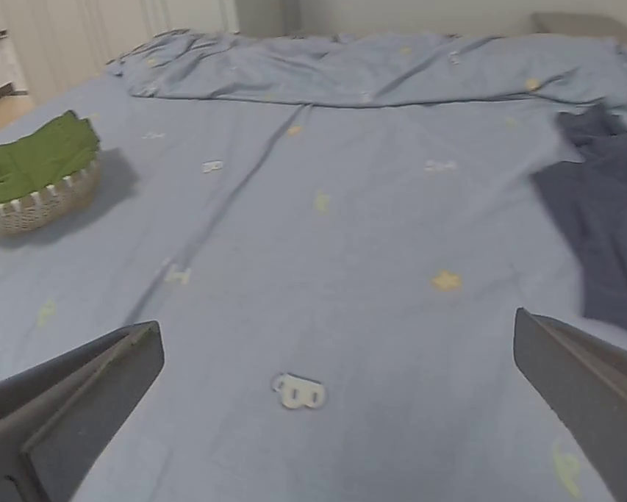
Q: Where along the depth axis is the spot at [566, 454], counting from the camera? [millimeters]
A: 283
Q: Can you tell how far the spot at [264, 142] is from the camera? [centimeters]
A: 69.7
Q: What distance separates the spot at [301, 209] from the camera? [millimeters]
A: 556
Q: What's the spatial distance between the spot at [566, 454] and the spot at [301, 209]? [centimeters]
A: 43.1
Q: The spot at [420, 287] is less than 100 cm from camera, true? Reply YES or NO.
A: YES
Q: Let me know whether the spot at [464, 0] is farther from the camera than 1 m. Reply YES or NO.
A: YES
